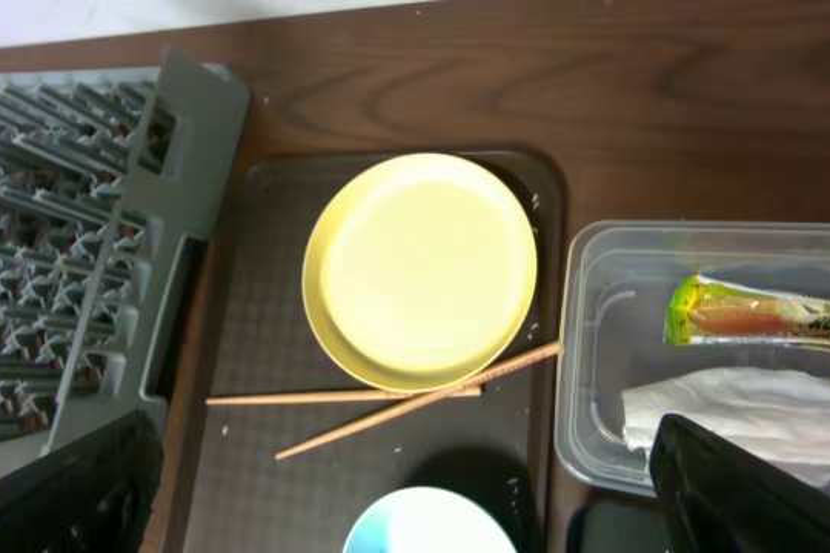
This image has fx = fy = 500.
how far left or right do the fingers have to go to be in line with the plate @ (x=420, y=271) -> Probably 0.014 m to the right.
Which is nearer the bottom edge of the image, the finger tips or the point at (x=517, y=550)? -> The point at (x=517, y=550) is nearer the bottom of the image than the finger tips.
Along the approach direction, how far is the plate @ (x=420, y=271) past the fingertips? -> About 0.289 m.
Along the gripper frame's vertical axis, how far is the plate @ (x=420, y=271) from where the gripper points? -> You'd move 0.091 m down.
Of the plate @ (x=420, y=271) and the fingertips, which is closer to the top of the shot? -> The plate @ (x=420, y=271) is closer to the top edge than the fingertips.
